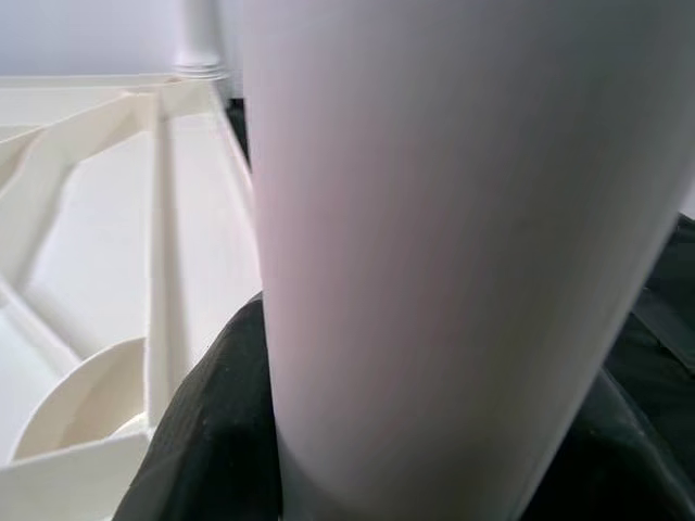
How far does point [507, 54] lie from the point of view of this shot, in centimeters? 4.0
I need to know: is point [328, 165] over 9cm from the camera? no
Determine the distance from point [180, 33] to point [328, 165]. (Unit: centimeters) 51.9
Let me know the depth of point [450, 231]. (Unit: centimeters) 4.9
